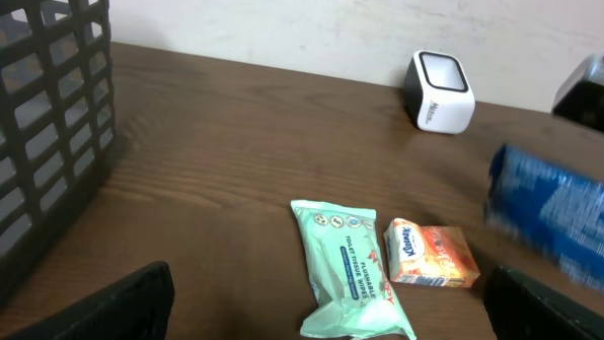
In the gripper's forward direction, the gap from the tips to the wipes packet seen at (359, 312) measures 3.6 in.
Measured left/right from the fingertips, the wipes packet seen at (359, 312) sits 0.9 in to the right.
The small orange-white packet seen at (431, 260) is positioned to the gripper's right.
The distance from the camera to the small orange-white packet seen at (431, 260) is 10.9 in.
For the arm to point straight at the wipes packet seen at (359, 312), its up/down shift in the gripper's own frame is 4.8 in down.
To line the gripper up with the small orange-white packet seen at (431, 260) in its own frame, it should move 3.5 in to the right and 4.8 in down.
